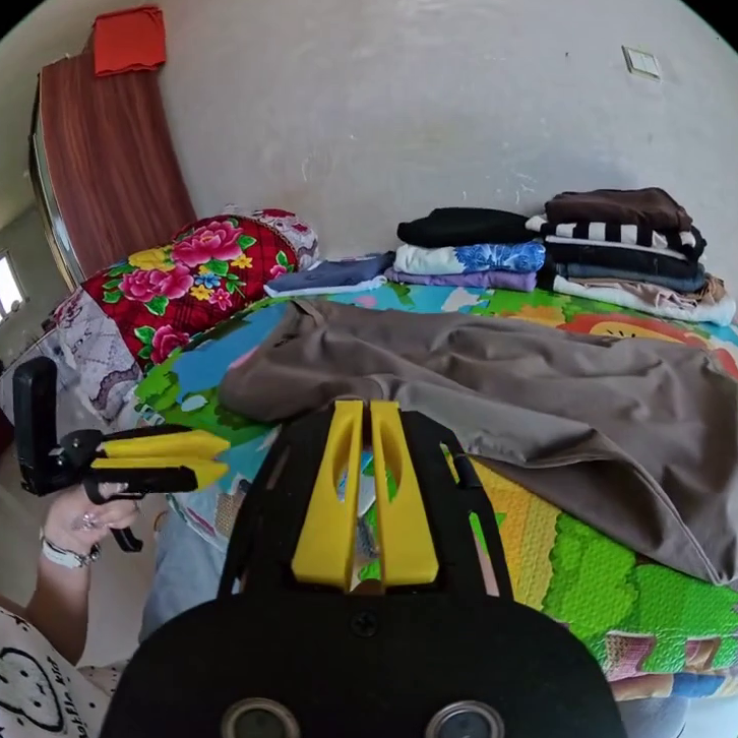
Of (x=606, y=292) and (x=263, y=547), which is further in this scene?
(x=606, y=292)

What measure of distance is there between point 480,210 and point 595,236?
1.541ft

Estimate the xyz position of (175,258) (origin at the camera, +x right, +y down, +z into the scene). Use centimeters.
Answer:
(-86.1, -52.2, 107.7)

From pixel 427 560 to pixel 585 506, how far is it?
0.297 metres

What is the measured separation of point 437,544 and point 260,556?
0.044 meters

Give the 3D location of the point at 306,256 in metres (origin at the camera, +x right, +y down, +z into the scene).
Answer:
(-0.312, -0.575, 1.388)

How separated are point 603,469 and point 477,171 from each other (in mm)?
1204

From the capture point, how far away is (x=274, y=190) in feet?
4.628

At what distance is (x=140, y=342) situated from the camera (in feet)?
2.509

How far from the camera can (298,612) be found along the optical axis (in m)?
0.041

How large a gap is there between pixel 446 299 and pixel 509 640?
84.5 cm

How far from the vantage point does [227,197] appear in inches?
61.21

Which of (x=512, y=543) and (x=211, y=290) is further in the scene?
(x=211, y=290)

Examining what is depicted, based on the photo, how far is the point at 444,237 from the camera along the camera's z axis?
33.46 inches

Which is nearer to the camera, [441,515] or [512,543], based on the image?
[441,515]

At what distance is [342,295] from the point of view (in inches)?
39.34

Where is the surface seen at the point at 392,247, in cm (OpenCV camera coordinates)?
(11.9, -60.4, 136.4)

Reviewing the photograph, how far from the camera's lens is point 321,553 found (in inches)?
2.28

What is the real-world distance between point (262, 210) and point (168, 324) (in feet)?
2.894

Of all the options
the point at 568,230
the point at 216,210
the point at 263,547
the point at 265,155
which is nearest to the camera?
the point at 263,547

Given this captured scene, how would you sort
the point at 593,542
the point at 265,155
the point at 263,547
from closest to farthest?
the point at 263,547 < the point at 593,542 < the point at 265,155

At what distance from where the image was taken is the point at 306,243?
1.380 m

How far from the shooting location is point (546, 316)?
628mm
